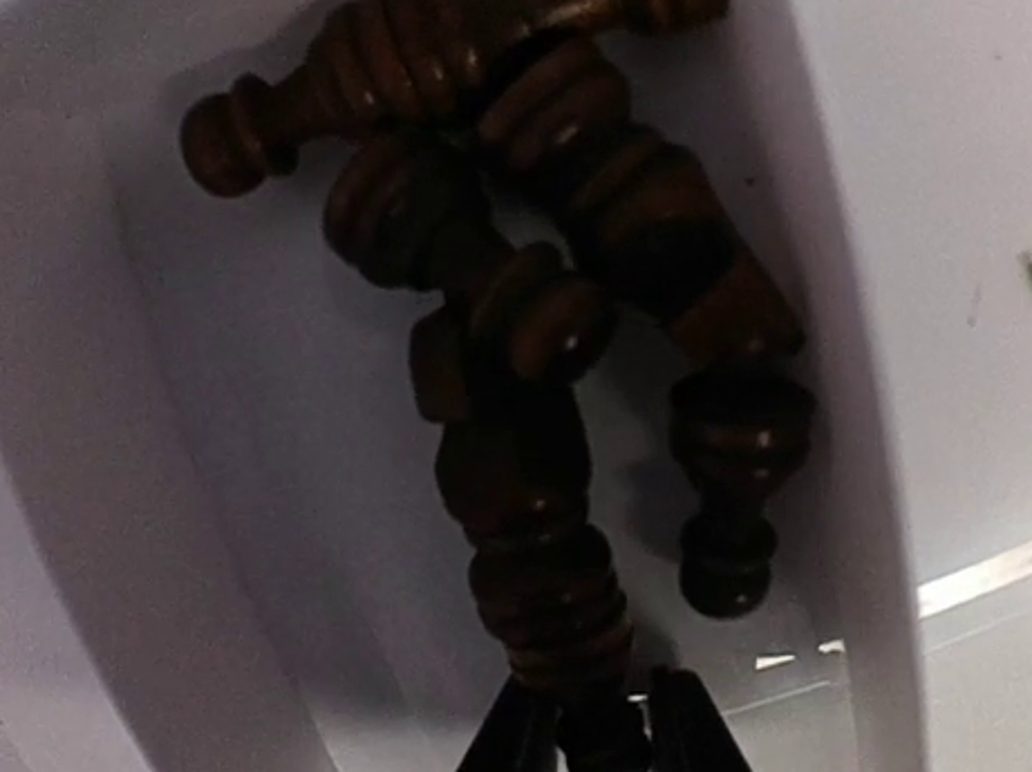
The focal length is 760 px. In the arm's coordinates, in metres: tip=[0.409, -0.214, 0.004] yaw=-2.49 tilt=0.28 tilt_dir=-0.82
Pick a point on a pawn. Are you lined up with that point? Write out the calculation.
Pawn: at (408, 54)
Going straight down, the gripper lands at: (604, 700)
Offset right in the image ≈ -0.017 m
Offset up in the image ≈ 0.078 m
Image right, in the arm's axes = (cos(yaw), sin(yaw)) = (cos(-2.49), sin(-2.49)) = (-0.795, -0.606)
Image up, in the arm's axes = (-sin(yaw), cos(yaw)) = (0.606, -0.795)
Move = offset right × image right + offset up × image up = -0.017 × (-0.795, -0.606) + 0.078 × (0.606, -0.795) = (0.061, -0.052) m
Target = tip + move = (0.409, -0.214) + (0.061, -0.052) = (0.470, -0.266) m
Length of the move = √(0.061² + (-0.052)²) = 0.080 m
Lined up (within 0.02 m)? 0.080 ≥ 0.02, so no
